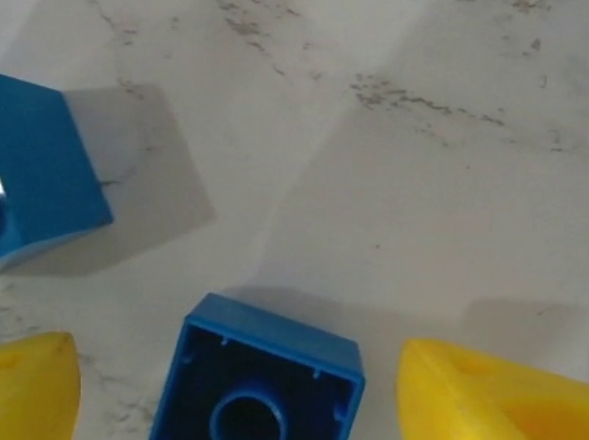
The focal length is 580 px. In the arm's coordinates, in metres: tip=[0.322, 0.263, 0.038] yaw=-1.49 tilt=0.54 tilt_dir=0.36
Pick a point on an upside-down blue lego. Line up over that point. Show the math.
Upside-down blue lego: pixel (253, 411)
Going straight down, the gripper lands at: (245, 355)
Gap right in the picture ≈ 0.001 m
Gap up in the picture ≈ -0.011 m
Picture right, in the arm's axes = (cos(yaw), sin(yaw)) = (cos(-1.49), sin(-1.49)) = (0.081, -0.997)
Picture up, in the arm's axes = (-sin(yaw), cos(yaw)) = (0.997, 0.081)
Move = gap right * picture right + gap up * picture up = 0.001 * (0.081, -0.997) + (-0.011) * (0.997, 0.081) = (-0.011, -0.002) m
Goal = tip + move = (0.322, 0.263) + (-0.011, -0.002) = (0.311, 0.261) m
Length of the move = sqrt((-0.011)^2 + (-0.002)^2) = 0.011 m
Lined up before moving (within 0.02 m)? 0.011 < 0.02, so yes
